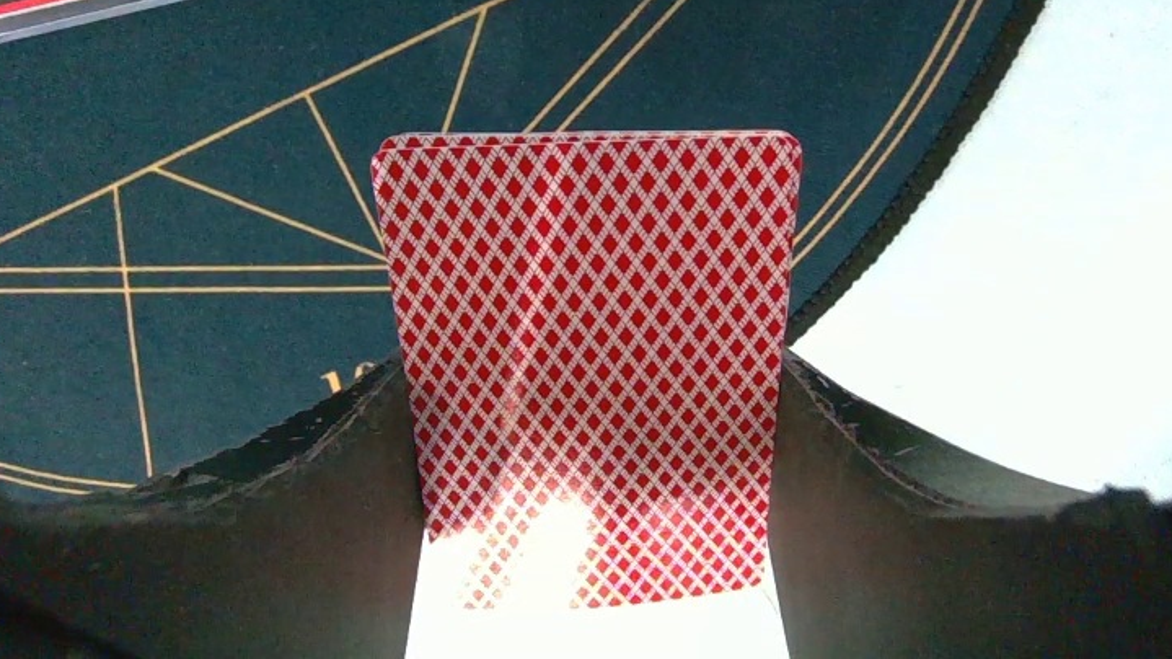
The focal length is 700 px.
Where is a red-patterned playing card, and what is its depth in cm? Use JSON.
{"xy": [589, 250], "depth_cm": 10.7}
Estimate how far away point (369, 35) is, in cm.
21.0
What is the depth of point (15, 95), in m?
0.218
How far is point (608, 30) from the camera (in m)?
0.207
